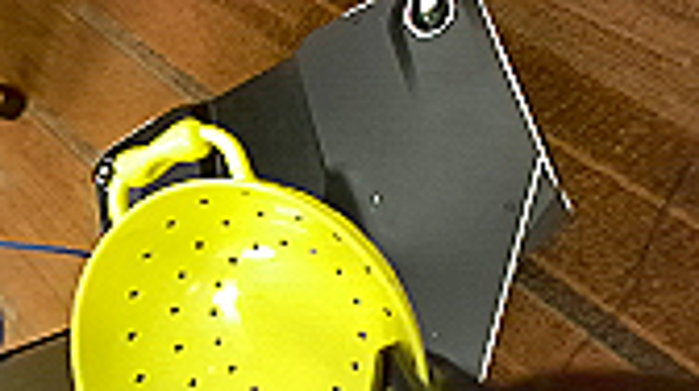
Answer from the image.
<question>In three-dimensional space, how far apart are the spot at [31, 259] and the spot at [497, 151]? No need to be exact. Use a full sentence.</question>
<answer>The spot at [497, 151] lies at a distance from the spot at [31, 259] of about 135 cm.</answer>
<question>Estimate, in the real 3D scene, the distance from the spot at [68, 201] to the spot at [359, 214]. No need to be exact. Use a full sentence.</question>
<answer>In the real scene, the spot at [68, 201] and the spot at [359, 214] are separated by 100 cm, point to point.</answer>
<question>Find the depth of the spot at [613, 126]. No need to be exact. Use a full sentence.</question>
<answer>The z-distance from the camera to the spot at [613, 126] is 59 cm.</answer>
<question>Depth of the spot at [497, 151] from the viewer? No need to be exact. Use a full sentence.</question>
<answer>Looking through the camera, the spot at [497, 151] is about 39 cm away.</answer>
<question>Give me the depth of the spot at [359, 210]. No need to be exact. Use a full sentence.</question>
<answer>The estimated depth of the spot at [359, 210] from the camera is 45 cm.</answer>
